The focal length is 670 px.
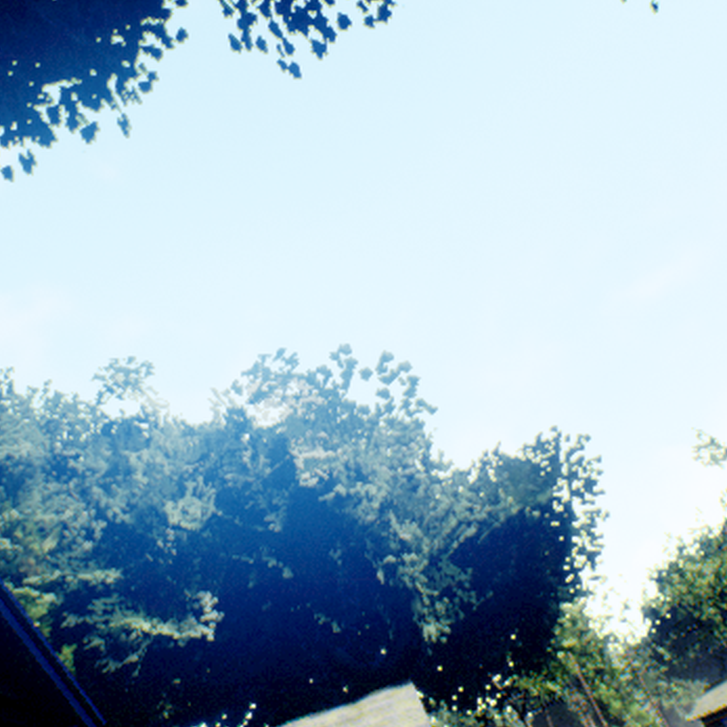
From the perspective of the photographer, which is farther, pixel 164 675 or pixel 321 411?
pixel 164 675

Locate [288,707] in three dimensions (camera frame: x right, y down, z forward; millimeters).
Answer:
(-3669, 15614, 32455)

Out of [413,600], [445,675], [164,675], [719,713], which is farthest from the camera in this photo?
[719,713]

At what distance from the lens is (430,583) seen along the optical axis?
2604 cm

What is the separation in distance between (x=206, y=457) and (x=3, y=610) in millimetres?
25101

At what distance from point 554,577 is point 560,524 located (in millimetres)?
2990

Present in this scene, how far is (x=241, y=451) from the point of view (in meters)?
28.4

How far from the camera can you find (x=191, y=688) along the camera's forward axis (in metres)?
39.6

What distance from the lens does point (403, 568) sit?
26.4 meters

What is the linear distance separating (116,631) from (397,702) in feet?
34.9

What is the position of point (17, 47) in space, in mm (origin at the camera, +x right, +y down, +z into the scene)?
(-4728, -4318, 8364)

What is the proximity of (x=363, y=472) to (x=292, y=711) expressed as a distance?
11407mm

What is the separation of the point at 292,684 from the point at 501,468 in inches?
480

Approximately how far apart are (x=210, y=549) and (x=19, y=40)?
75.0 feet

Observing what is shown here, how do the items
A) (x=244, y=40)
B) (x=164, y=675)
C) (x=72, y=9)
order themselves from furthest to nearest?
(x=164, y=675) → (x=72, y=9) → (x=244, y=40)

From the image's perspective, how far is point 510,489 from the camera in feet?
100

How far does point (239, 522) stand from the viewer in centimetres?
2737

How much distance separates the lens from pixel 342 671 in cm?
2909

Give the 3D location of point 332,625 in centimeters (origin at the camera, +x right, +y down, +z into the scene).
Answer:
(-131, 947, 2575)

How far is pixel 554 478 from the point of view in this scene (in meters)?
27.4

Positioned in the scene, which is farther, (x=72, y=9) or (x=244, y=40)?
(x=72, y=9)

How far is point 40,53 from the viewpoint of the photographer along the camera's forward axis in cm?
872

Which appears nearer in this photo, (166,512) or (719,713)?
(166,512)
